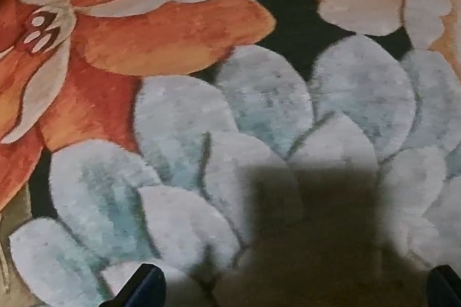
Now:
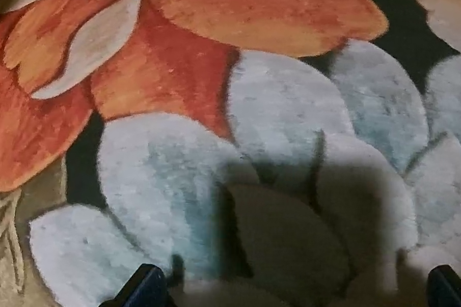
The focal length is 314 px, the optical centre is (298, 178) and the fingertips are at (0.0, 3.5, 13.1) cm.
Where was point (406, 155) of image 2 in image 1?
[288, 139]
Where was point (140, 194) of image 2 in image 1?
[79, 203]
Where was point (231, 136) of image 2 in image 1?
[137, 149]
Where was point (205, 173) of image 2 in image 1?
[120, 181]
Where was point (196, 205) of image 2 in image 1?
[115, 206]
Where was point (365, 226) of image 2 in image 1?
[249, 207]
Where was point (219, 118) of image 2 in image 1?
[128, 136]
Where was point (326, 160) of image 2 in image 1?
[212, 155]
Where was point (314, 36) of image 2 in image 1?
[203, 52]
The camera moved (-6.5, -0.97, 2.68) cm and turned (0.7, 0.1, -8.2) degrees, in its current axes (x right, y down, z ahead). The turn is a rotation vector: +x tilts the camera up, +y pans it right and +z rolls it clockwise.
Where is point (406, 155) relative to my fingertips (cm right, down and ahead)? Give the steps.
Same point in image 1: (288, 139)
Lens distortion: small
Without the rotation = (288, 139) rotated by (-0.7, -0.1, 8.2) degrees = (293, 142)
Parallax in x = 293 − 406 = -113 px
Pixels from centre = 293 − 298 = -5 px
Depth = (focal length × move right − pixels from centre × move ahead) / parallax = (314 × (-6.5) − (-5) × 2.68) / (-113) = (-2041 − (-13.4)) / (-113) = -2027.6 / (-113) = 17.9 cm
Right of the camera ≈ 6.4 cm
Down from the camera ≈ -1.4 cm
Offset = (right, down, depth) − fingertips = (6.4, -1.4, 17.9) − (0.0, 3.5, 13.1) = (6.4, -4.9, 4.8) cm
Is that point where the fingertips would close? no
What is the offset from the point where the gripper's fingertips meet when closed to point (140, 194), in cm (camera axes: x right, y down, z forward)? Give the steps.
Same point in image 1: (79, 203)
Lens distortion: too large to triangulate
Estimated depth ≈ 13.5 cm
Right of the camera ≈ -7.5 cm
Down from the camera ≈ 0.7 cm
Offset = (right, down, depth) − fingertips = (-7.5, 0.7, 13.5) − (0.0, 3.5, 13.1) = (-7.5, -2.8, 0.4) cm
Is that point where the fingertips would close? no
